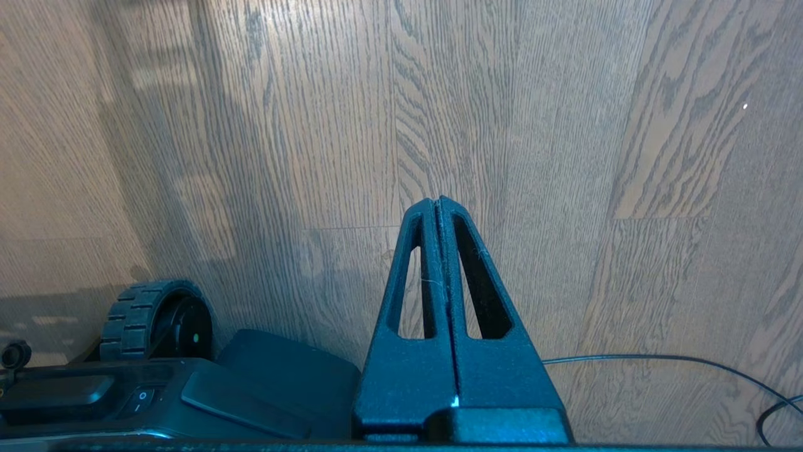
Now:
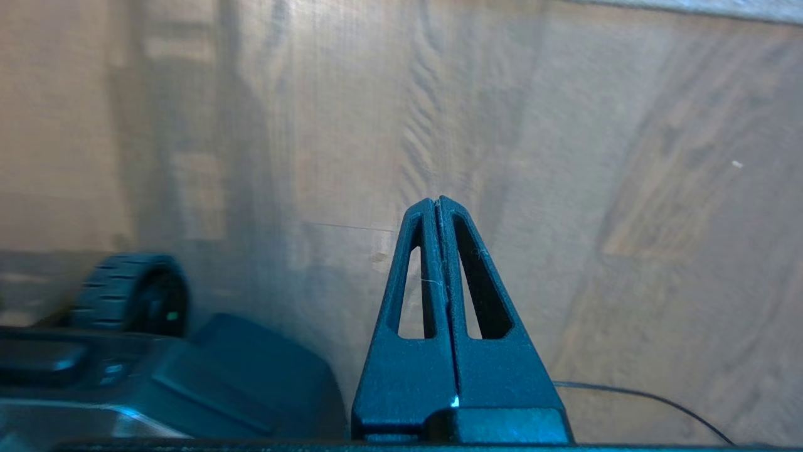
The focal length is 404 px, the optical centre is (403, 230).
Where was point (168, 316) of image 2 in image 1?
[194, 339]
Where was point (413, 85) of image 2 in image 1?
[397, 76]
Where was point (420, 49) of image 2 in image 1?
[398, 38]
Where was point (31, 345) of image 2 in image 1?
[64, 382]
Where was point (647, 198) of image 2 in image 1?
[655, 155]
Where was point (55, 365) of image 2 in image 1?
[89, 398]
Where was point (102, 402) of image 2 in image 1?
[135, 428]
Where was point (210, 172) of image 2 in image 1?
[213, 193]
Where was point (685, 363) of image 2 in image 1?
[720, 321]
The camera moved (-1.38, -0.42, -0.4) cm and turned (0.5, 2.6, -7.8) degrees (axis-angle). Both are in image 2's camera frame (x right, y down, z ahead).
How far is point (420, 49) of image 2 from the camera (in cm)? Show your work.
In image 1: (398, 38)
Lens distortion: small
Without the rotation = (398, 38) rotated by (-0.5, -2.6, 7.8) degrees = (406, 42)
Parallax in x = 406 - 420 = -14 px
Pixels from centre = 406 - 403 = 3 px
Depth = (focal length * move right - pixels from centre * move ahead) / parallax = (404 * (-1.38) - 3 * (-0.4)) / (-14) = (-557.52 - (-1.2)) / (-14) = -556.32 / (-14) = 39.7 cm
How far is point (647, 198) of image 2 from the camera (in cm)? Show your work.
In image 1: (655, 155)
Lens distortion: small
Without the rotation = (655, 155) rotated by (-0.5, -2.6, 7.8) degrees = (637, 193)
Parallax in x = 637 - 647 = -10 px
Pixels from centre = 637 - 403 = 234 px
Depth = (focal length * move right - pixels from centre * move ahead) / parallax = (404 * (-1.38) - 234 * (-0.4)) / (-10) = (-557.52 - (-93.6)) / (-10) = -463.92 / (-10) = 46.4 cm
